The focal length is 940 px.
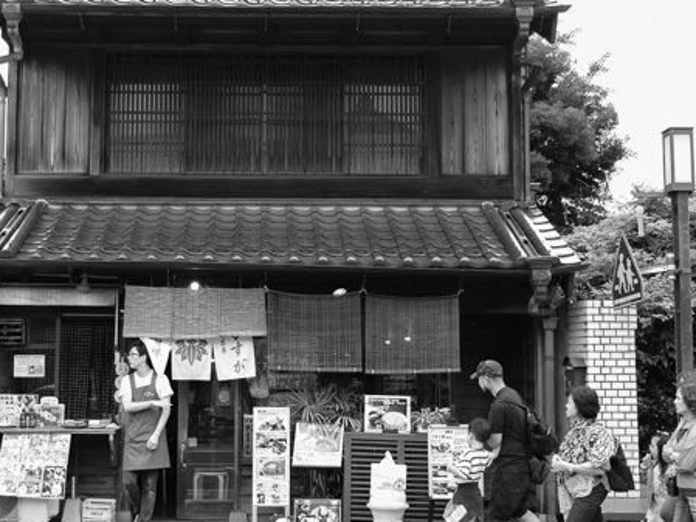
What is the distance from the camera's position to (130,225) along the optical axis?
11691 millimetres

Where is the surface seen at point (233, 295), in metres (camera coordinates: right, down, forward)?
(-1.35, 0.40, 10.99)

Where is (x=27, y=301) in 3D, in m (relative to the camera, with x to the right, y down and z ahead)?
(-3.76, 0.47, 10.81)

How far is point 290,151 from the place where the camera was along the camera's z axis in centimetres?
1292

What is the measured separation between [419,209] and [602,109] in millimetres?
11736

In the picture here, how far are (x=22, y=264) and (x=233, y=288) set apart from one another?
8.01ft

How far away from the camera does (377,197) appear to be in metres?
12.7

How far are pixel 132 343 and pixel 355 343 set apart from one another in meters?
2.71

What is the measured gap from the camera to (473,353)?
12.6 meters

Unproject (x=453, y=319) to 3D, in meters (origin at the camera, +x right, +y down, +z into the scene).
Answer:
(1.24, 0.70, 11.25)

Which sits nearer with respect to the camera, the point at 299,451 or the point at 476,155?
the point at 299,451

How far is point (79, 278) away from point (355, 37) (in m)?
4.88

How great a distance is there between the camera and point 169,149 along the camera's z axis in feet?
41.9

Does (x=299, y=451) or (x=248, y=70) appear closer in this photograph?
(x=299, y=451)

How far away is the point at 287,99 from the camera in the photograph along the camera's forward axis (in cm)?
1298

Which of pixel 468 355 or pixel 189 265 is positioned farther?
pixel 468 355

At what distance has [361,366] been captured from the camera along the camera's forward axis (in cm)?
1116

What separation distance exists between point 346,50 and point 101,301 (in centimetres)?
484

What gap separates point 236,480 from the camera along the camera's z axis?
1131 cm

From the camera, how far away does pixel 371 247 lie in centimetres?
1128

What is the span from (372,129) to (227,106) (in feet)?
6.66
